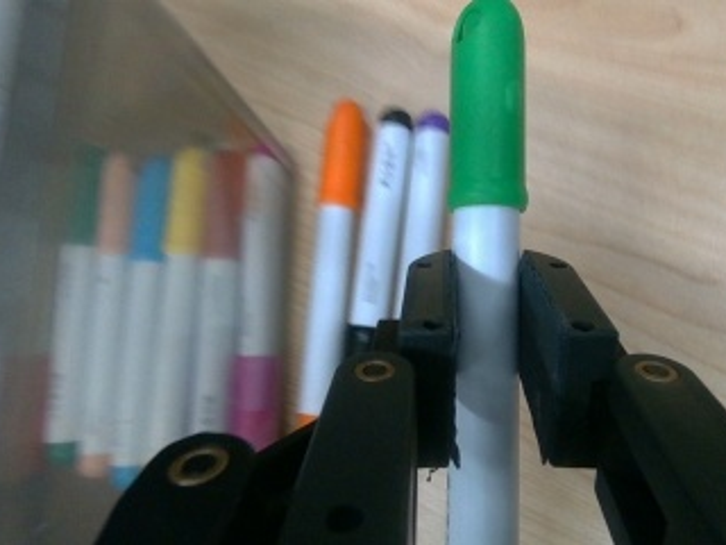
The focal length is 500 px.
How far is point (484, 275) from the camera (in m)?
0.099
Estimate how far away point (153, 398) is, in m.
0.189
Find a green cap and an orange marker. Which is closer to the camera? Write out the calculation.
Green cap: at (488, 32), depth ≈ 10.1 cm
Orange marker: at (345, 141), depth ≈ 20.1 cm
Compare the depths: 10.1 < 20.1
Answer: green cap
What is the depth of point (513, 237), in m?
0.103
